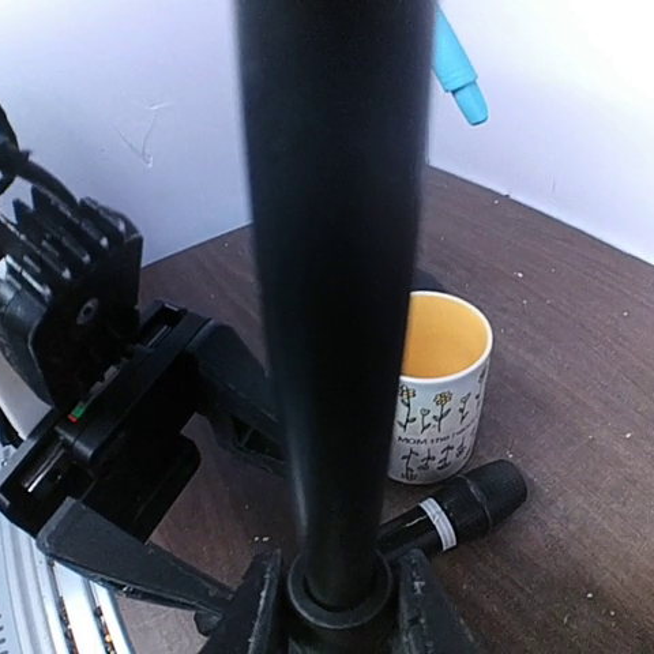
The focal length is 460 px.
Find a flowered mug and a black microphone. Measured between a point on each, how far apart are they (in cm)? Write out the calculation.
Flowered mug: pixel (440, 387), depth ≈ 25.8 cm
Black microphone: pixel (457, 507), depth ≈ 27.3 cm
Gap in the image plane ≈ 8.3 cm
Depth gap = 27.3 - 25.8 = 1.5 cm
Straight-line distance = √(gap in the image plane² + depth gap²) = √(8.3² + 1.5²) = 8.4 cm
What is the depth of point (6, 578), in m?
0.27
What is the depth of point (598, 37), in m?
0.47
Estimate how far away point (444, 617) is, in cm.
6.3
